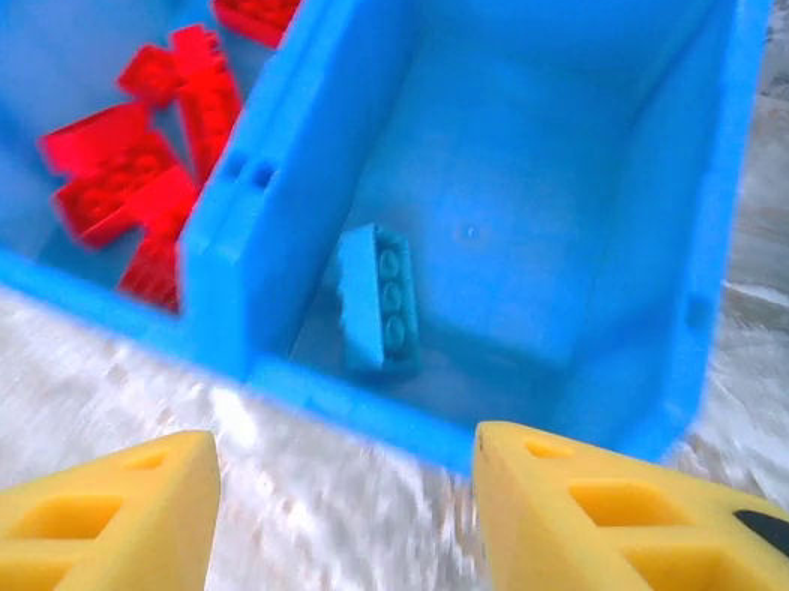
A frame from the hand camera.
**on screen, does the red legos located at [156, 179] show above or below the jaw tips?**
Above.

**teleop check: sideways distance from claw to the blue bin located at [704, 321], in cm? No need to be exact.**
Right 11 centimeters.

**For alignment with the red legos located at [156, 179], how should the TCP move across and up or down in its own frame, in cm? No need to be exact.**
Left 9 centimeters, down 3 centimeters.

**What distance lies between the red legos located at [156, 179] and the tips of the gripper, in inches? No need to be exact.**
9 inches.

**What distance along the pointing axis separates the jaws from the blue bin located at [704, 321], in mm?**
72 millimeters.

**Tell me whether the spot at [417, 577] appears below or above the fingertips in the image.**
Below.

